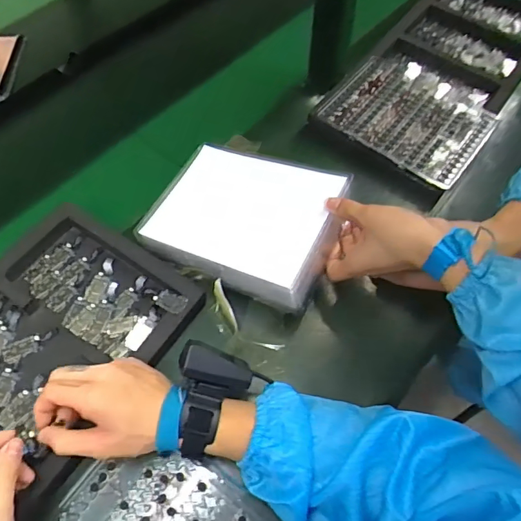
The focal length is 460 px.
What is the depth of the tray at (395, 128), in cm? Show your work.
Opposite edges: (347, 77), (477, 154)
Real size ≈ 22.1 cm
Apparent size = √((477 - 347)² + (154 - 77)²) = 151 px
Depth = focal length · real size / apparent size = 460 · 22.1 / 151 = 67.3 cm
